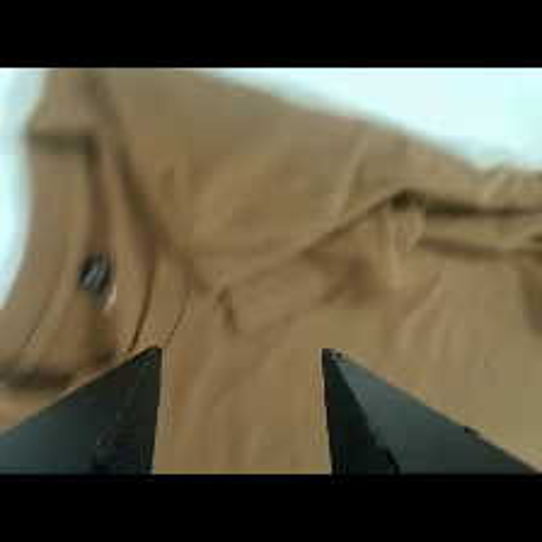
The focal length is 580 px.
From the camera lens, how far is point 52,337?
1.016ft

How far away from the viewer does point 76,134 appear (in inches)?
11.90

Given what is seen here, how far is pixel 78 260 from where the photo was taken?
31.1 cm

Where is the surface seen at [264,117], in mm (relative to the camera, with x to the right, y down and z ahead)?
(8, -103, 366)

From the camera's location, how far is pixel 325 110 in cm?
38.7

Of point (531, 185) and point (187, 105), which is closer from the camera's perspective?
point (187, 105)

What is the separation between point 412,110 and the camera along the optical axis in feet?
1.402

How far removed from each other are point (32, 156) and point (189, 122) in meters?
0.092

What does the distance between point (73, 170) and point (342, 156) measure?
0.186 meters

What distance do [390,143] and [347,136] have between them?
0.040 metres

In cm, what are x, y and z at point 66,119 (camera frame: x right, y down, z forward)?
(-9.6, -8.3, 29.9)

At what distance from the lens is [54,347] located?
0.311 meters

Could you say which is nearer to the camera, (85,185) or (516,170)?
(85,185)

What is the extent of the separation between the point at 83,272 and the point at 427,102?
0.930 feet

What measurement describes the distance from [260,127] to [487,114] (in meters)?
0.221

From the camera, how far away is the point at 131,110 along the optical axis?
0.317 meters

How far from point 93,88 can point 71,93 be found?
0.012m

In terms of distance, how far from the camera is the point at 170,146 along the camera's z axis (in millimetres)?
336

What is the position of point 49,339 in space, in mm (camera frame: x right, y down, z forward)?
(-108, 32, 309)

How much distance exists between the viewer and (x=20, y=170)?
0.290m

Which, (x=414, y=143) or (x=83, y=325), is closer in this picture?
(x=83, y=325)
